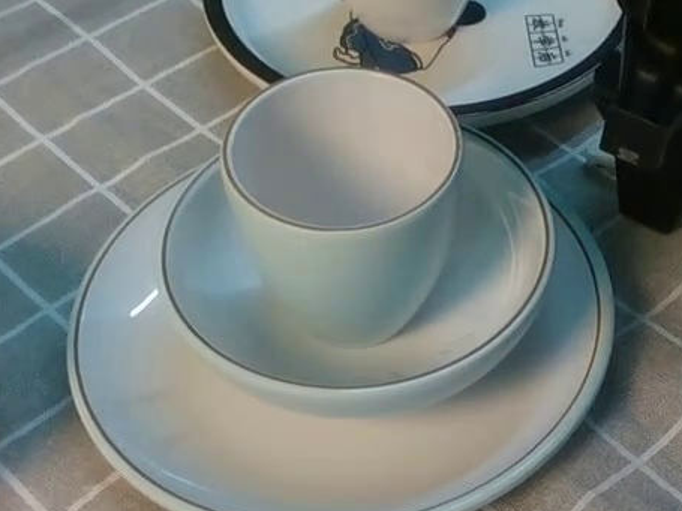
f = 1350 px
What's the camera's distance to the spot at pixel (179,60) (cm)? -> About 59.0 centimetres.
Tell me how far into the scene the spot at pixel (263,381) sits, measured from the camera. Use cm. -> About 40.5 centimetres.
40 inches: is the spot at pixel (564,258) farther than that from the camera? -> No.
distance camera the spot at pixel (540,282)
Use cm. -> About 42.3 centimetres.
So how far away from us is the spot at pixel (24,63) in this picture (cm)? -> About 59.4 centimetres.
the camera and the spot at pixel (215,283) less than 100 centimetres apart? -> Yes.
